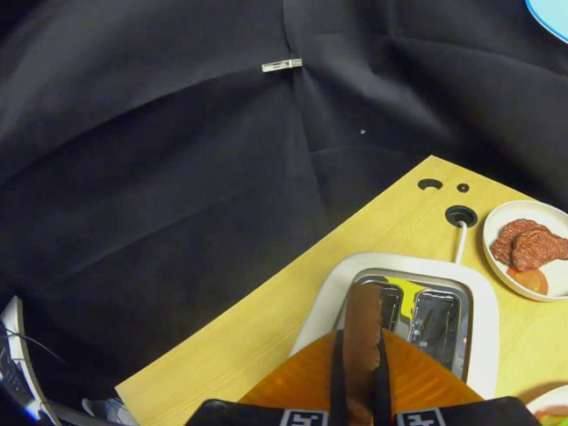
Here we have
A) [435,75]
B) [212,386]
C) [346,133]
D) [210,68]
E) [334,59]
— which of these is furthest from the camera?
[346,133]

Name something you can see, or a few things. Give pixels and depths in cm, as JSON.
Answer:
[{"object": "white oval plate", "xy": [567, 278], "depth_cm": 23.9}, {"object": "white two-slot toaster", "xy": [409, 309], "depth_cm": 15.3}, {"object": "pale wooden worktop", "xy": [233, 353], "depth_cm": 31.1}]

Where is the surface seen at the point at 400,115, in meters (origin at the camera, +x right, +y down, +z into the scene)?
(0.247, -0.256, 0.572)

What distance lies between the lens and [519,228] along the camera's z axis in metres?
0.32

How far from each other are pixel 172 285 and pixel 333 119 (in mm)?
632

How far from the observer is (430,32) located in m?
0.38

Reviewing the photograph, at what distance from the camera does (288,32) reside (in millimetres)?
566

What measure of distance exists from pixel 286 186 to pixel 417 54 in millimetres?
486

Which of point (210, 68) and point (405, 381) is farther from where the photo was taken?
point (210, 68)

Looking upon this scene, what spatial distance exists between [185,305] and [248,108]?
58.3cm

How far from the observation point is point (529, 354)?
198mm

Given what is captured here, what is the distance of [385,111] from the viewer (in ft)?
1.95

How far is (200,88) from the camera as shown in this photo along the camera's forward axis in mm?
528

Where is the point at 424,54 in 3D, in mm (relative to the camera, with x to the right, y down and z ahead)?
(241, -358, 427)

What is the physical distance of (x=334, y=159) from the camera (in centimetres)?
75.7

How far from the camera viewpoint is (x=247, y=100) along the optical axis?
0.60 m

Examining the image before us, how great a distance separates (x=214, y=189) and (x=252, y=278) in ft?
1.03

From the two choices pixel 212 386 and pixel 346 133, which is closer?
pixel 212 386
